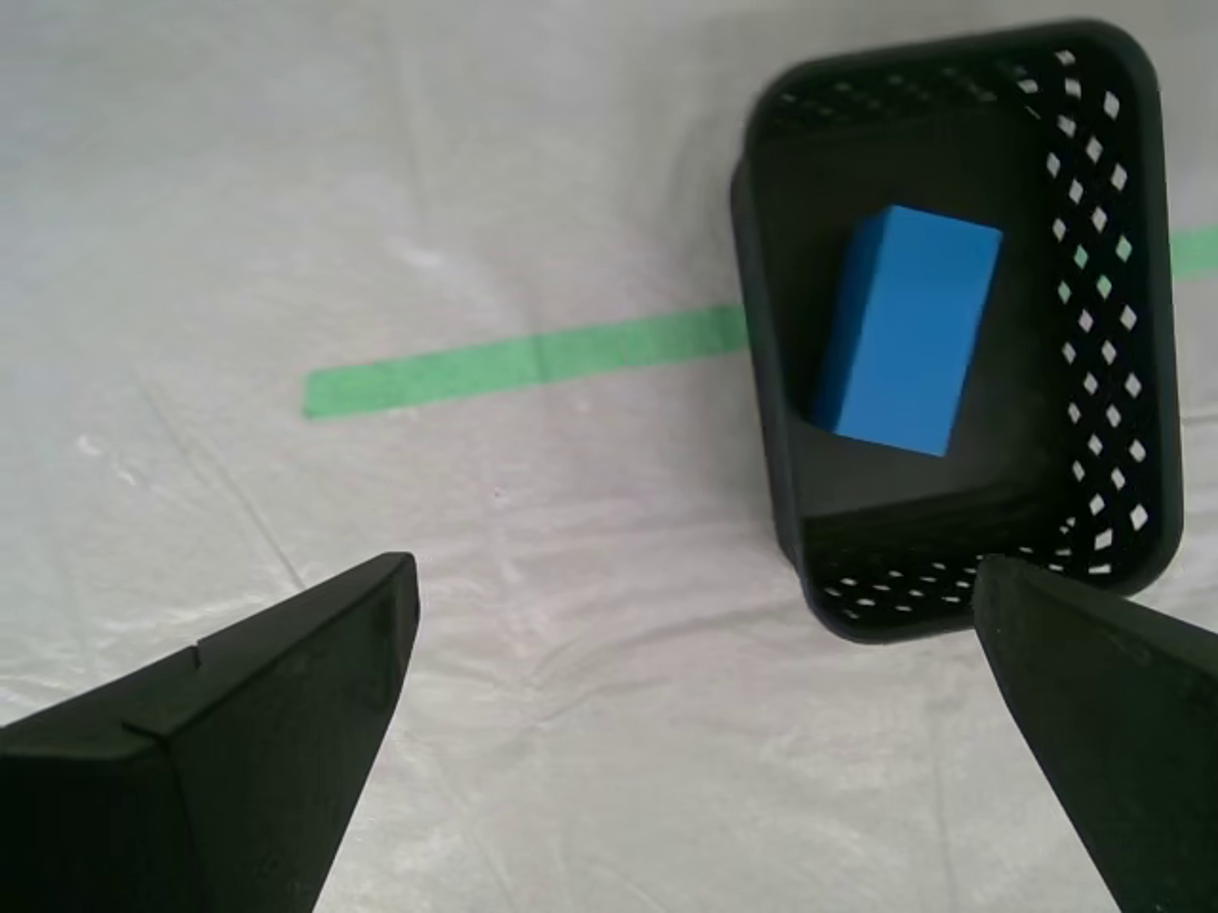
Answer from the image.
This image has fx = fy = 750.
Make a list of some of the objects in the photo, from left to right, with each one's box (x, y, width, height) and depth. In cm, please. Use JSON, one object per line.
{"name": "green tape strip", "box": [304, 224, 914, 194], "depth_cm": 29.5}
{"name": "black plastic basket", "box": [733, 23, 449, 618], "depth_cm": 30.7}
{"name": "blue rectangular block", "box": [811, 207, 190, 249], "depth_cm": 25.5}

